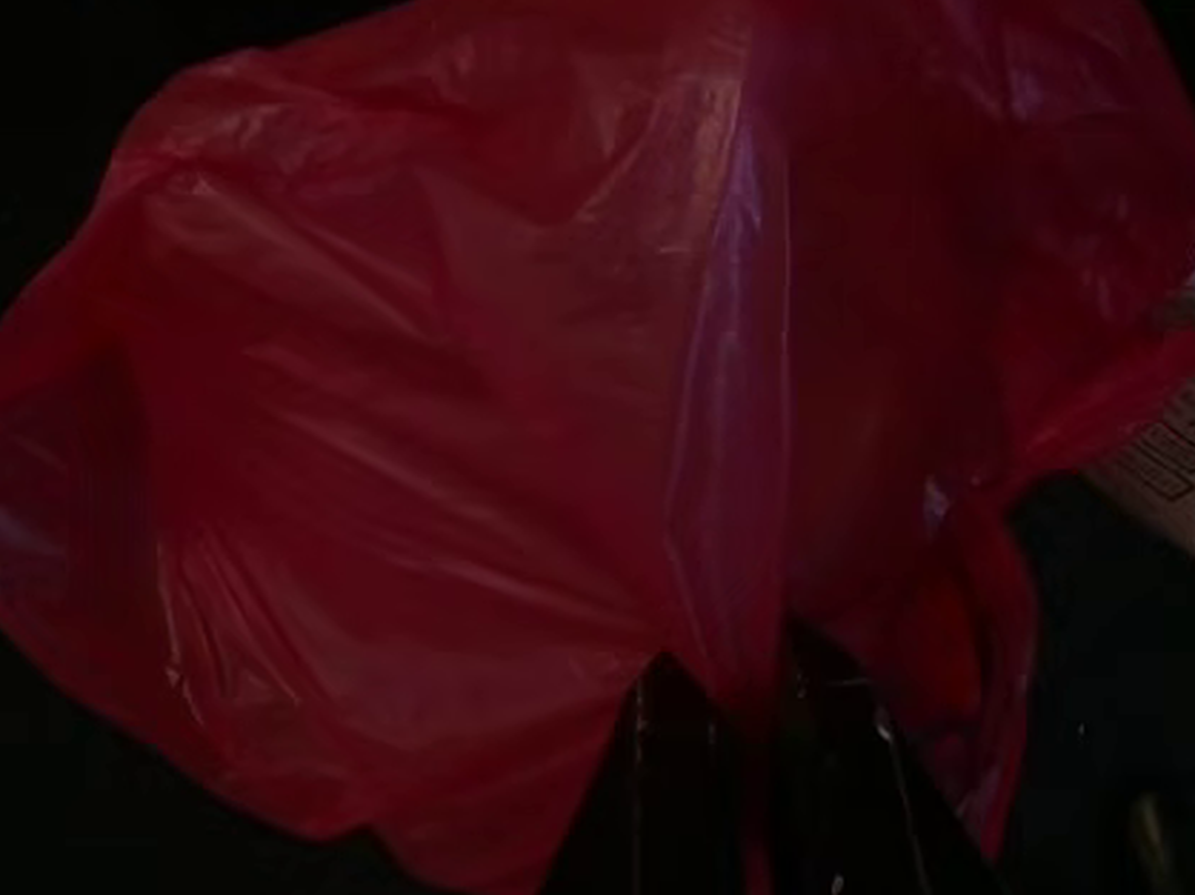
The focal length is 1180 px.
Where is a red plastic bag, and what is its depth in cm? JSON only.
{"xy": [630, 298], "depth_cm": 10.4}
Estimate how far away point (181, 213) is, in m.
0.137
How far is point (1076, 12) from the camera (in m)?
0.141
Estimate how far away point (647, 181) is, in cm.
10.5
